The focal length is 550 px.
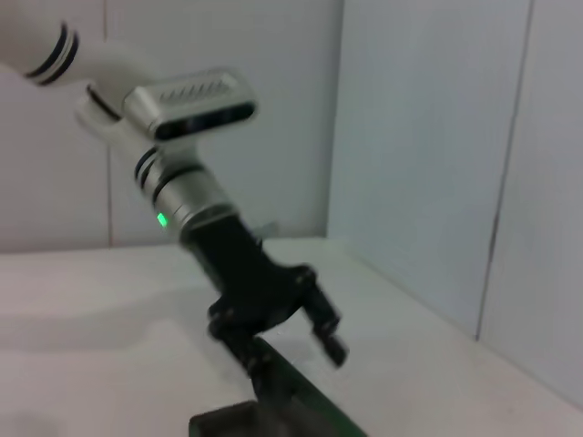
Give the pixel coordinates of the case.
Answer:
[274,418]

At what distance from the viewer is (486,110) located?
0.61 metres

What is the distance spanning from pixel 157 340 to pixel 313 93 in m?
0.48

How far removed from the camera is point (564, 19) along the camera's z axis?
514 mm

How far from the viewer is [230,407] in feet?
1.53

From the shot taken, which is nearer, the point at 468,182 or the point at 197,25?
the point at 468,182

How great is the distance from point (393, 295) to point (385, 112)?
0.839 feet

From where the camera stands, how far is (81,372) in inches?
20.59

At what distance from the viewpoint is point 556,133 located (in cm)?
52.8

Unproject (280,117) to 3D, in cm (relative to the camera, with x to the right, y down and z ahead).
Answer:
(-2.7, -16.2, 86.9)

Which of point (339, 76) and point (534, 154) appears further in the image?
point (339, 76)

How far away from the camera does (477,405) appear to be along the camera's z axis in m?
0.53

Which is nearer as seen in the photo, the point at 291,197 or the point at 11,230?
the point at 11,230

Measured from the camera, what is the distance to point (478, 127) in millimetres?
618

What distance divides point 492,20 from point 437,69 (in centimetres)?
9.5

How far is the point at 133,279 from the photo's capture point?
2.344 feet

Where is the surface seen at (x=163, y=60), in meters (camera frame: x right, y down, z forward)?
(-0.186, -0.223, 0.773)

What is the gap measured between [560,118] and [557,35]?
78 millimetres
